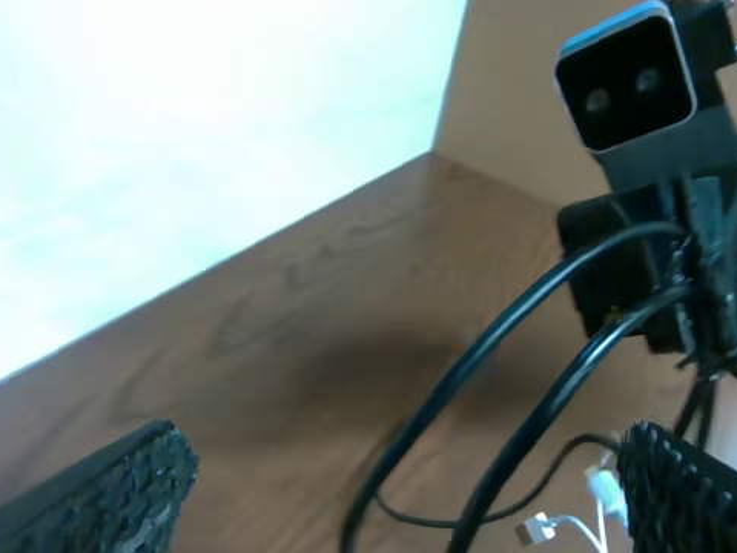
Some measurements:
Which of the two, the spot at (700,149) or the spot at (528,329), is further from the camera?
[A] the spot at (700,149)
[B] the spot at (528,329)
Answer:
B
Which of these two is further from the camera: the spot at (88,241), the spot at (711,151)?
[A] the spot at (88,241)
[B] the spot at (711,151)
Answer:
A
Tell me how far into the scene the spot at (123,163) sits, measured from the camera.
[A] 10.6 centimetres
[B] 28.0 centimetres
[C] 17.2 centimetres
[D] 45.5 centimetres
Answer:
D
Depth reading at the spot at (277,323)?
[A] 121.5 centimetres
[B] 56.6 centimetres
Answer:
B
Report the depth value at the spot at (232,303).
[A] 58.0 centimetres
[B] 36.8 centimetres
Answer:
A
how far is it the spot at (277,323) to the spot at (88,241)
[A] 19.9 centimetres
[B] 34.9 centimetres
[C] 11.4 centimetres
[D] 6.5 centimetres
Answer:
A
